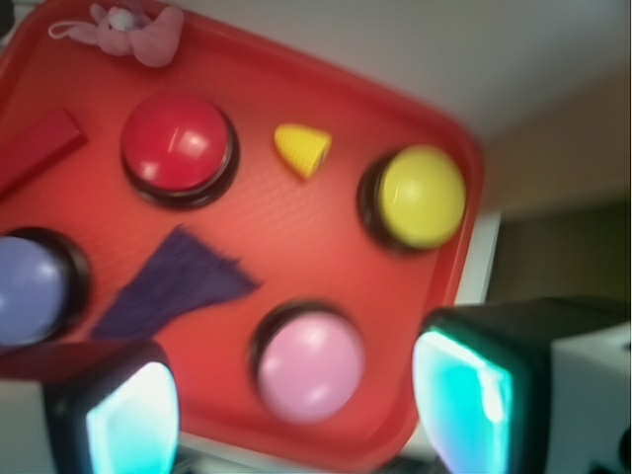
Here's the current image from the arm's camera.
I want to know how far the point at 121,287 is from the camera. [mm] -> 234 millimeters
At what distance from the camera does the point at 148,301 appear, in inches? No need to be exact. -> 9 inches
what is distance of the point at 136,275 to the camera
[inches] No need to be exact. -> 9 inches
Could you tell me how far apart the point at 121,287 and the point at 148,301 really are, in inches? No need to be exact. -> 1 inch
